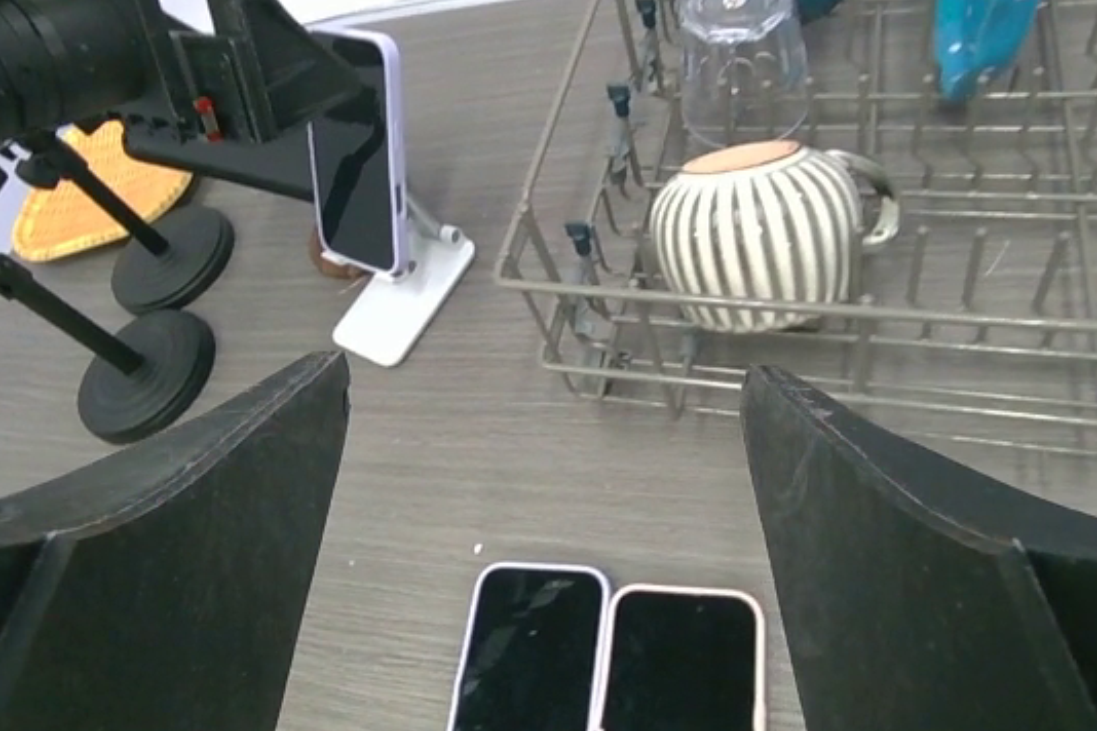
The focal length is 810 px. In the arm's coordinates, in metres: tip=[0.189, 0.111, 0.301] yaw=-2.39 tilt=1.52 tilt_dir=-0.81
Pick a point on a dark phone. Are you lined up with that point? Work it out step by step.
Dark phone: at (522, 701)
Spot straight below the gripper: (751, 677)
Gap right in the image ≈ -0.110 m
Gap up in the image ≈ -0.004 m
Image right, in the arm's axes = (cos(yaw), sin(yaw)) = (cos(-2.39), sin(-2.39)) = (-0.731, -0.683)
Image up, in the arm's axes = (-sin(yaw), cos(yaw)) = (0.683, -0.731)
Move = gap right × image right + gap up × image up = -0.110 × (-0.731, -0.683) + (-0.004) × (0.683, -0.731) = (0.078, 0.078) m
Goal = tip + move = (0.189, 0.111) + (0.078, 0.078) = (0.267, 0.189) m
Distance to move = √(0.078² + 0.078²) = 0.110 m
Lined up (within 0.02 m)? 0.110 ≥ 0.02, so no
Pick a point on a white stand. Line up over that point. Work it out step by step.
White stand: at (395, 306)
Spot straight below the gripper: (751, 677)
Gap right in the image ≈ -0.212 m
Gap up in the image ≈ 0.253 m
Image right, in the arm's axes = (cos(yaw), sin(yaw)) = (cos(-2.39), sin(-2.39)) = (-0.731, -0.683)
Image up, in the arm's axes = (-sin(yaw), cos(yaw)) = (0.683, -0.731)
Move = gap right × image right + gap up × image up = -0.212 × (-0.731, -0.683) + 0.253 × (0.683, -0.731) = (0.328, -0.040) m
Goal = tip + move = (0.189, 0.111) + (0.328, -0.040) = (0.517, 0.071) m
Distance to move = √(0.328² + (-0.040)²) = 0.330 m
Lined up before moving (within 0.02 m)? 0.330 ≥ 0.02, so no
